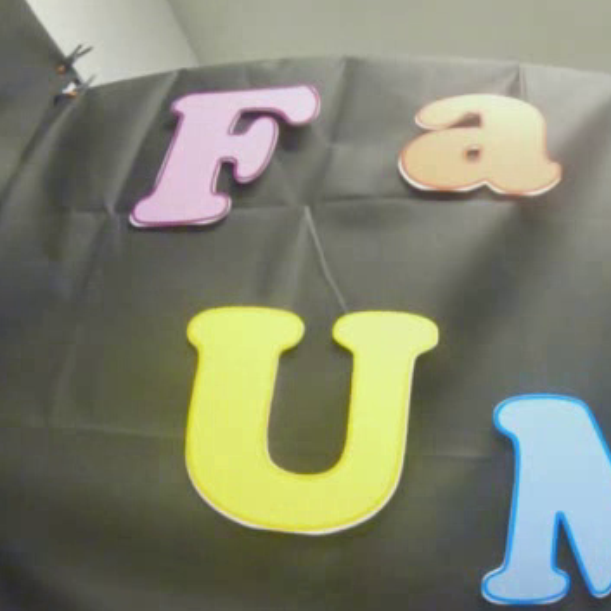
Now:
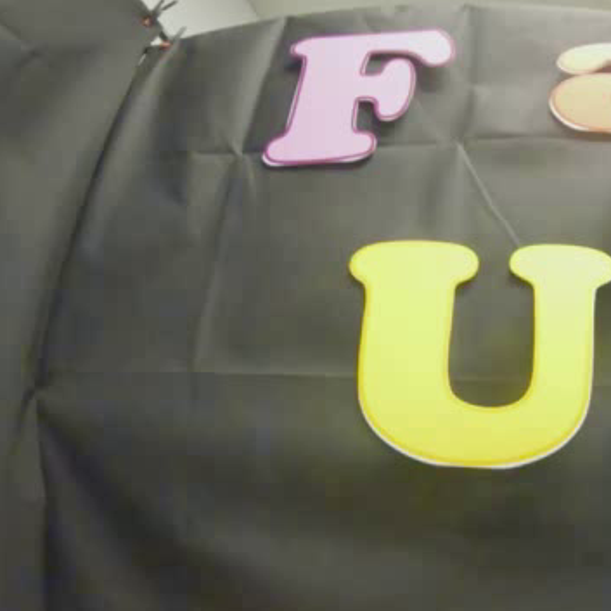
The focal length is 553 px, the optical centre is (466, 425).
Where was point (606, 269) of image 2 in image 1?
[428, 336]
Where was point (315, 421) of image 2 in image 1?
[151, 479]
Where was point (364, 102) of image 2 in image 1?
[226, 163]
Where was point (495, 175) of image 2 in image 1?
[336, 238]
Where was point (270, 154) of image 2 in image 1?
[136, 215]
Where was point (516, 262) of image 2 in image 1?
[339, 329]
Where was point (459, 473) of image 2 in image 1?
[279, 536]
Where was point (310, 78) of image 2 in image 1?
[183, 137]
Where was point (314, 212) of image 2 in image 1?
[166, 274]
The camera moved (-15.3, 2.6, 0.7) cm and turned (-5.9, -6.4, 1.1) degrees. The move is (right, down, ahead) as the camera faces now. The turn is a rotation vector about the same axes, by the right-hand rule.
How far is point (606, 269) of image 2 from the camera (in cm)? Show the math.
In image 1: (428, 336)
Lens distortion: too large to triangulate
Depth by eye ≈ 69.1 cm
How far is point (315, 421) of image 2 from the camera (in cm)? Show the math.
In image 1: (151, 479)
Lens distortion: too large to triangulate
Depth by eye ≈ 69.1 cm
